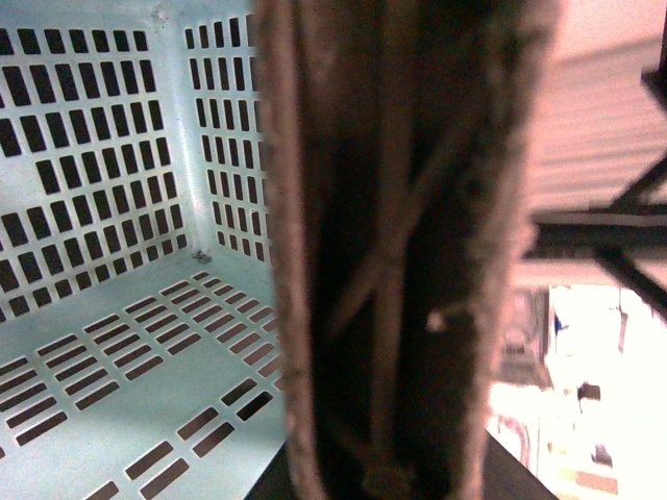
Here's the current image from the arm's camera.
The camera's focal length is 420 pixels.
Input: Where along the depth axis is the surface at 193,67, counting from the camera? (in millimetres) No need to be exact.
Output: 291
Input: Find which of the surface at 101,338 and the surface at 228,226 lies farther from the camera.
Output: surface at 228,226
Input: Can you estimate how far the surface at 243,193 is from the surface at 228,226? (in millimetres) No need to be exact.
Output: 35
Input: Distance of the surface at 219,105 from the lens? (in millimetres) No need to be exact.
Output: 293
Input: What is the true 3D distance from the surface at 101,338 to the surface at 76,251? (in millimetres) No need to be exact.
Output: 64
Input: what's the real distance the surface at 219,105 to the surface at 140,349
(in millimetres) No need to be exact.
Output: 176
